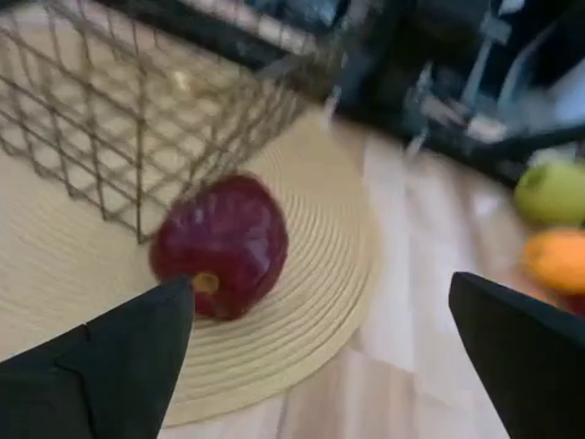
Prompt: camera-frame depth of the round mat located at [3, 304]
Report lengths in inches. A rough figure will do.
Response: The depth is 7 in.

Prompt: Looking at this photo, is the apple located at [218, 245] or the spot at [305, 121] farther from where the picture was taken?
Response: The spot at [305, 121] is further.

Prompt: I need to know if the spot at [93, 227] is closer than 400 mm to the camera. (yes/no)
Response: yes

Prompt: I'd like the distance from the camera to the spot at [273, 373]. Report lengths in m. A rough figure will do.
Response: It's roughly 0.21 m from the lens.

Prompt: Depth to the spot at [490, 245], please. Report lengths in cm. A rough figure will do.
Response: The spot at [490, 245] sits about 38 cm away.

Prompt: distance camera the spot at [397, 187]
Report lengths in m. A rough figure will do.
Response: Roughly 0.39 m.

